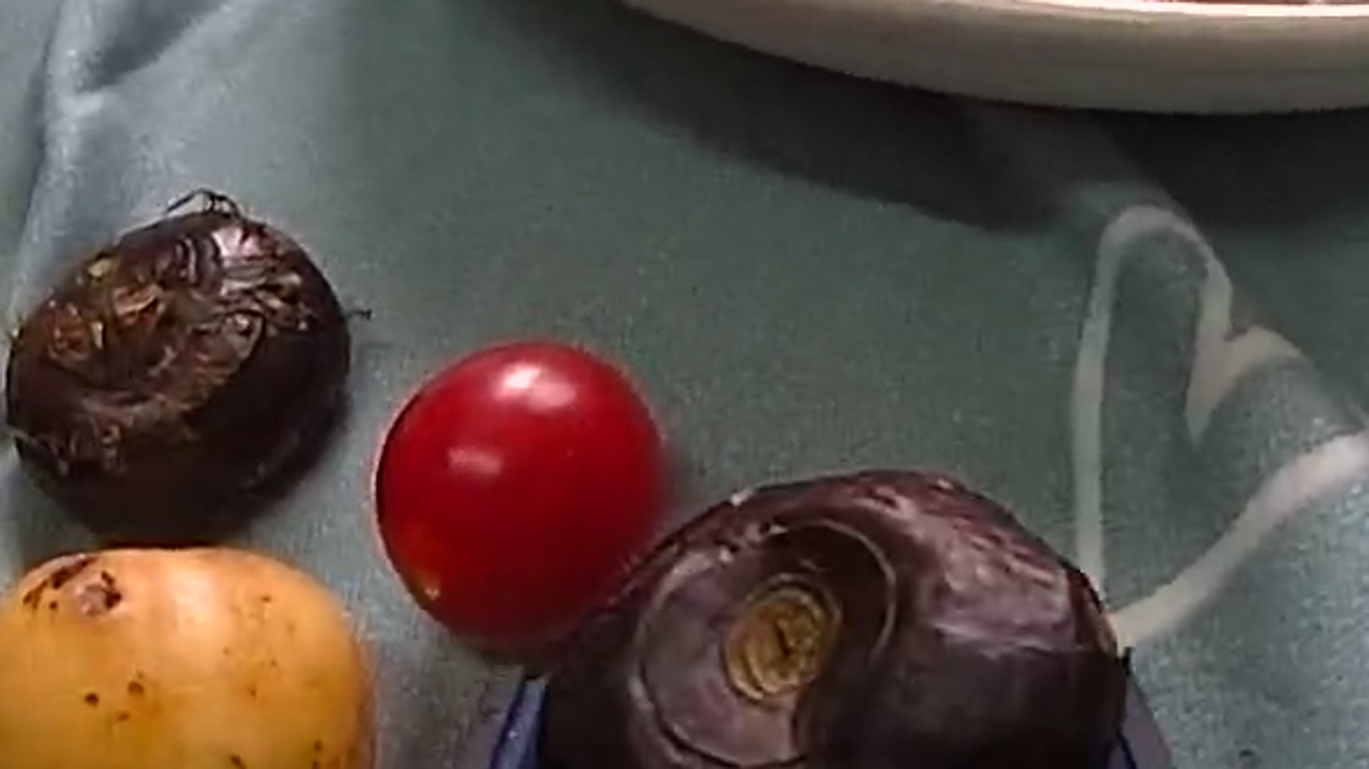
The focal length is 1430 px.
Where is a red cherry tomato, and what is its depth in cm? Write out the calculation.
Pixel: (520, 490)
Edge pixels: (403, 586), (636, 389)
Size in the image = sqrt((636 - 403)^2 + (586 - 389)^2) = 305 px
Physical size: about 3.0 cm
Distance from the camera = focal length * physical size / size in the image = 1430 * 3.0 / 305 = 14.1 cm
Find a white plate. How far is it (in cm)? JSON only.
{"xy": [1074, 51], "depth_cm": 14.6}
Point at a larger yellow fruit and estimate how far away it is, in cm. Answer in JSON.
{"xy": [174, 744], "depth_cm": 10.6}
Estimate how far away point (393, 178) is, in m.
0.187
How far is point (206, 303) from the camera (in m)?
0.152
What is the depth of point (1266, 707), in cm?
12.7
